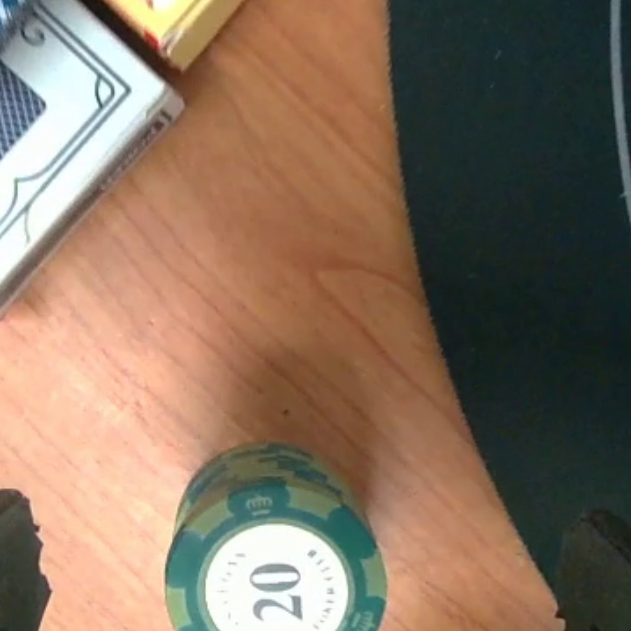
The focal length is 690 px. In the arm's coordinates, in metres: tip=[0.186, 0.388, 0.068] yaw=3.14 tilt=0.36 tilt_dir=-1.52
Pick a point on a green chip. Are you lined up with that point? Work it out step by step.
Green chip: pixel (276, 584)
Spot straight below the gripper: (312, 466)
Gap right in the picture ≈ -0.006 m
Gap up in the picture ≈ -0.020 m
Picture right, in the arm's axes = (cos(yaw), sin(yaw)) = (cos(3.14), sin(3.14)) = (-1.000, 0.002)
Picture up, in the arm's axes = (-sin(yaw), cos(yaw)) = (-0.002, -1.000)
Move = gap right × picture right + gap up × picture up = -0.006 × (-1.000, 0.002) + (-0.020) × (-0.002, -1.000) = (0.006, 0.020) m
Goal = tip + move = (0.186, 0.388) + (0.006, 0.020) = (0.192, 0.408) m
Distance to move = √(0.006² + 0.020²) = 0.021 m
Lined up (within 0.02 m)? 0.021 ≥ 0.02, so no
